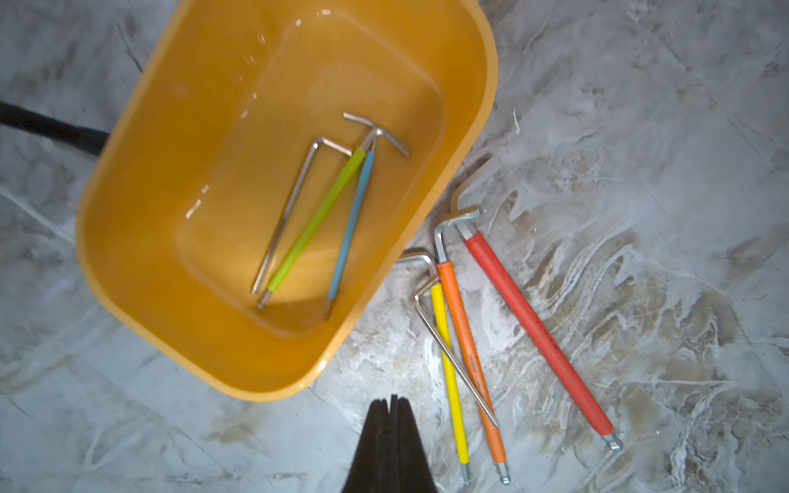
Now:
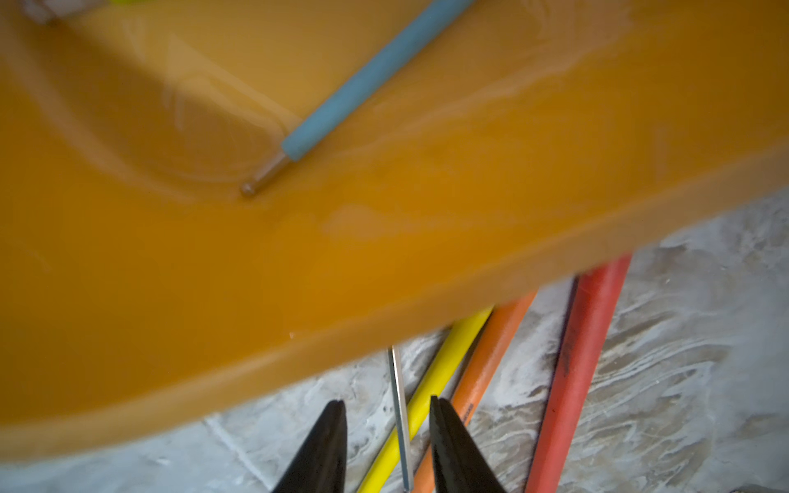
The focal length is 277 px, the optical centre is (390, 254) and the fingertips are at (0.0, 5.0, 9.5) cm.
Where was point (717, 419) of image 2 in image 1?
[694, 272]
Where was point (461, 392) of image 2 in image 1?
[463, 352]
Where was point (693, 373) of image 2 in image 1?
[622, 259]
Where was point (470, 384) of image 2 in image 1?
[465, 349]
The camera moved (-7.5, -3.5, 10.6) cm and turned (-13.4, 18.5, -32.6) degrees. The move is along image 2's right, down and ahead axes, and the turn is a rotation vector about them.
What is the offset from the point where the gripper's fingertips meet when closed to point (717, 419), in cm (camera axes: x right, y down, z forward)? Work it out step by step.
In image 1: (694, 272)
Lens distortion: small
With the camera's turn undone = (694, 272) rotated by (13.4, -18.5, 32.6) degrees = (515, 313)
Parallax in x = 515 - 717 = -202 px
Pixels from centre = 515 - 390 = 125 px
Depth = (focal length * move right - pixels from centre * move ahead) / parallax = (277 * (-7.5) - 125 * 10.6) / (-202) = (-2077.5 - 1325) / (-202) = -3402.5 / (-202) = 16.8 cm
Right of the camera ≈ 20.0 cm
Down from the camera ≈ 9.4 cm
From the fingertips = (right, down, depth) - fingertips = (20.0, 9.4, 16.8) - (0.0, 5.0, 9.5) = (20.0, 4.4, 7.3) cm
Is that point where the fingertips would close? no
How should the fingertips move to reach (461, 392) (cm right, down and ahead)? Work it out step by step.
In image 1: (463, 352)
Lens distortion: small
With the camera's turn undone = (463, 352) rotated by (13.4, -18.5, 32.6) degrees = (332, 284)
Parallax in x = 332 - 461 = -129 px
Pixels from centre = 332 - 390 = -58 px
Depth = (focal length * move right - pixels from centre * move ahead) / parallax = (277 * (-7.5) - (-58) * 10.6) / (-129) = (-2077.5 - (-614.8)) / (-129) = -1462.7 / (-129) = 11.3 cm
Right of the camera ≈ 2.9 cm
Down from the camera ≈ 5.3 cm
From the fingertips = (right, down, depth) - fingertips = (2.9, 5.3, 11.3) - (0.0, 5.0, 9.5) = (2.9, 0.3, 1.8) cm
Is that point where the fingertips would close? maybe
